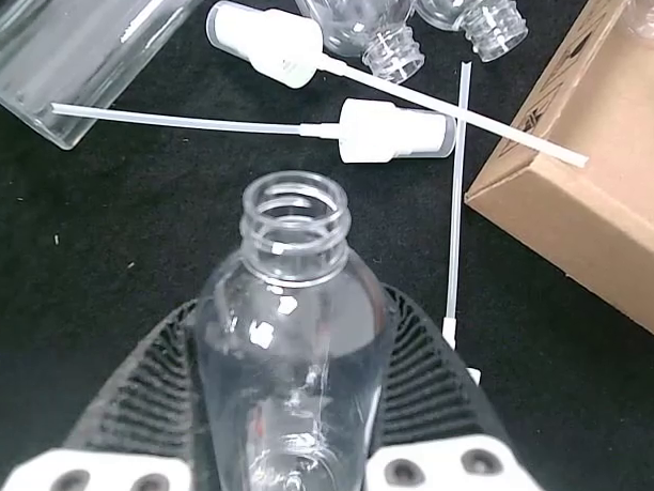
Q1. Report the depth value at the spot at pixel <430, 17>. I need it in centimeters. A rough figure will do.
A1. 19

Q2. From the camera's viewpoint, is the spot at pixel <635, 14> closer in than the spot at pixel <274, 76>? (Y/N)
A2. N

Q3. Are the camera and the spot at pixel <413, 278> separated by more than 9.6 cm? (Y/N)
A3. Y

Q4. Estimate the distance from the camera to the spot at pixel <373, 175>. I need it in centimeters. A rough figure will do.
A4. 19

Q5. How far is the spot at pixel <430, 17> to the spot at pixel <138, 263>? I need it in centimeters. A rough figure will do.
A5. 15

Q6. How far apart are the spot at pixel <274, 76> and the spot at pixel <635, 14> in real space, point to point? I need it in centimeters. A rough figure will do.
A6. 16

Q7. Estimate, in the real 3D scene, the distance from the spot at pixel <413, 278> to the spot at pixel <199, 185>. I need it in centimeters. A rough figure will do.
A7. 9

